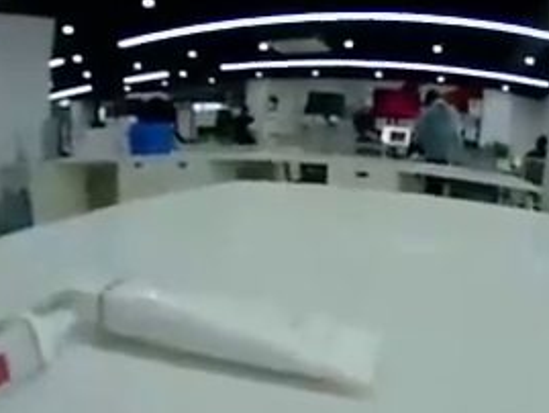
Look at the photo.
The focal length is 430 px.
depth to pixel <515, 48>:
15 ft
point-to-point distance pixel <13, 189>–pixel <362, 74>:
14 ft
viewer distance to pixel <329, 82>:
18 ft
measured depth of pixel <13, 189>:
12 ft
